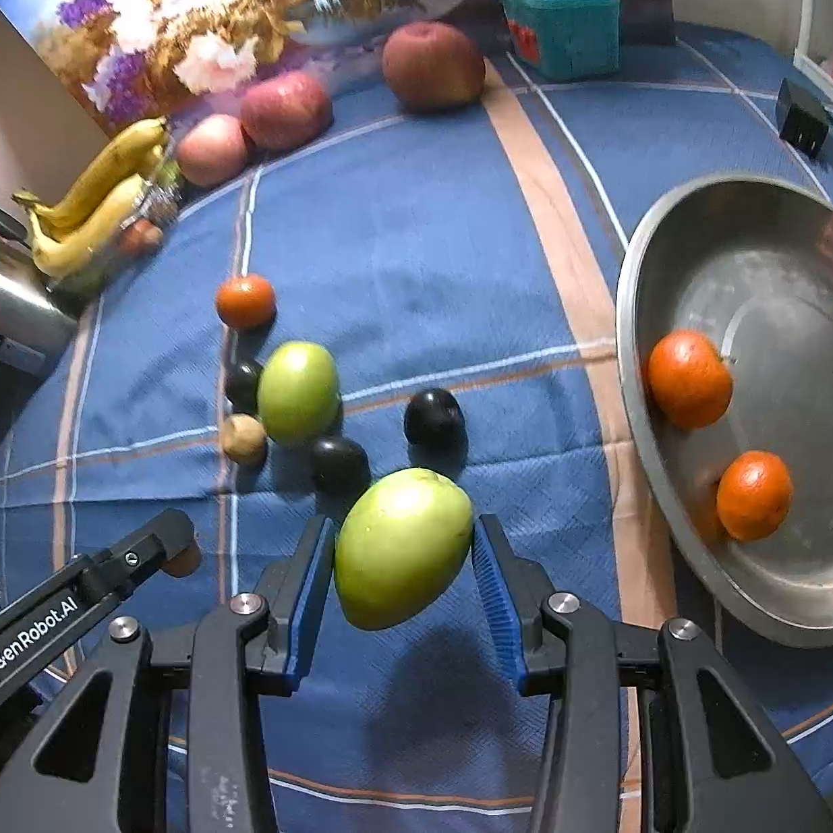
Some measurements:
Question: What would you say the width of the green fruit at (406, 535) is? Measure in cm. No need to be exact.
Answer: About 3 cm.

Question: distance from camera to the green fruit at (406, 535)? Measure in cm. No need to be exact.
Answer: About 11 cm.

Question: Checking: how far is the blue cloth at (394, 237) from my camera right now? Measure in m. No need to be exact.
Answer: About 0.23 m.

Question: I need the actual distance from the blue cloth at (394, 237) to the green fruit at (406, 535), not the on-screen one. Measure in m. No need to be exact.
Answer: About 0.18 m.

